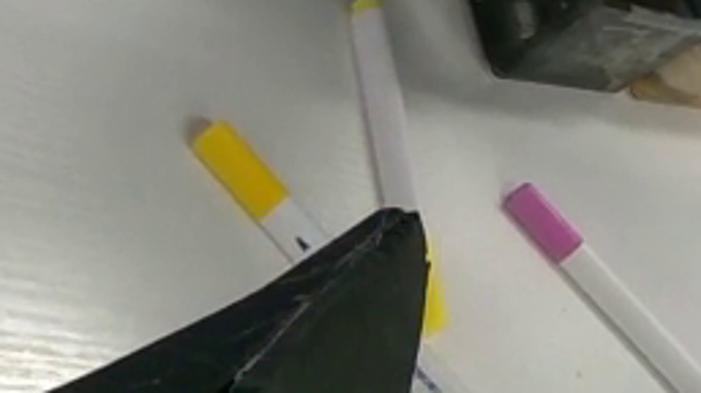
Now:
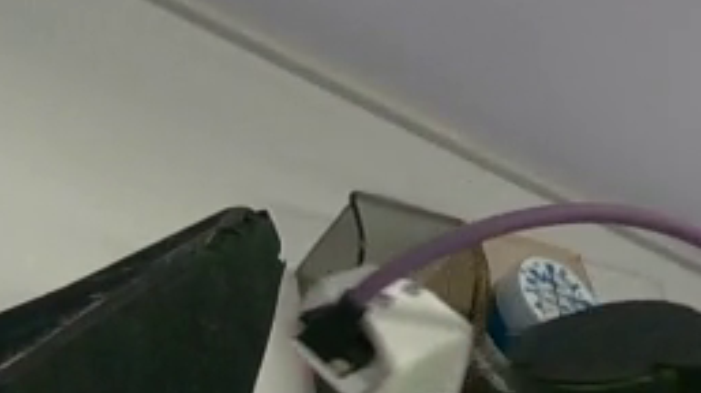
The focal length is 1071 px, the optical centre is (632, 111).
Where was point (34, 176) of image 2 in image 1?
out of view
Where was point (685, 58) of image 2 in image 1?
out of view
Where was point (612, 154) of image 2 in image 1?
out of view
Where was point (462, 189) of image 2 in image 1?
out of view
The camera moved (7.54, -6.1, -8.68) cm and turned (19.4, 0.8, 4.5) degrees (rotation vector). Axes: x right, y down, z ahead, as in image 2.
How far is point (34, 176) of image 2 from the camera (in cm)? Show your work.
Same point in image 1: out of view, so can't triangulate
Depth by eye ≈ 50.7 cm
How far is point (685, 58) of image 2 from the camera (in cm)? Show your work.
Same point in image 1: out of view, so can't triangulate
Depth by eye ≈ 81.2 cm
